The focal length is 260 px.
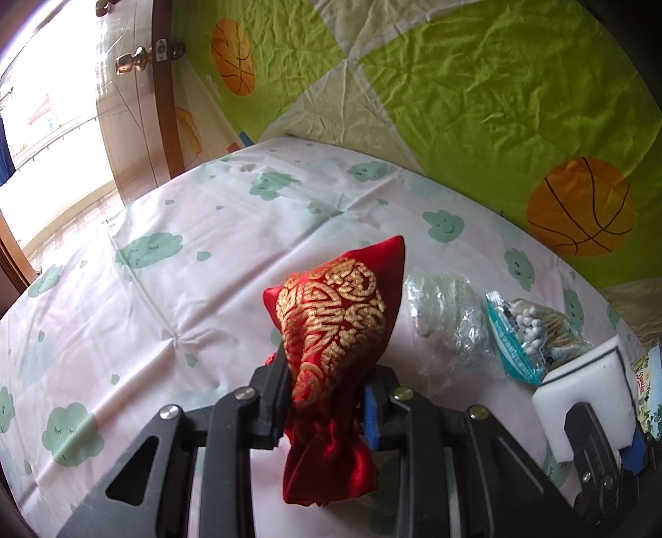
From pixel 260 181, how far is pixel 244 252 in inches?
4.60

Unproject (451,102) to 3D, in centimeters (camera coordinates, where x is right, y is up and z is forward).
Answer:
(13.1, 18.6, 18.6)

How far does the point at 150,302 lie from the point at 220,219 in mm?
99

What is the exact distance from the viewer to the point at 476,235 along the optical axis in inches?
9.18

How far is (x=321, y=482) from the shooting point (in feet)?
0.245

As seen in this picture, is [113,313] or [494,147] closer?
[113,313]

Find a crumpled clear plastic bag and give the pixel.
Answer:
(447, 319)

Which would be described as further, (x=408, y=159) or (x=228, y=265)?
(x=408, y=159)

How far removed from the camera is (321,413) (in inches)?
3.22

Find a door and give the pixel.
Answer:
(133,62)

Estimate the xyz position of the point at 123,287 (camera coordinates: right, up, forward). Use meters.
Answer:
(-0.153, -0.004, 0.149)

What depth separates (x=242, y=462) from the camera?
5.0 centimetres

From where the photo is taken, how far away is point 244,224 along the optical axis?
20.5cm

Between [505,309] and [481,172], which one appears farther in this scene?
[481,172]

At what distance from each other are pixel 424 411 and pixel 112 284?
219 millimetres

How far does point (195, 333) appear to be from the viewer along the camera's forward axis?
135 millimetres

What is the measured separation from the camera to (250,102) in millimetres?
355

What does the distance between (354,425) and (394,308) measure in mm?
50

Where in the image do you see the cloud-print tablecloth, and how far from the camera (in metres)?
[166,290], 0.153 metres

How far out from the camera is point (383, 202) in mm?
249
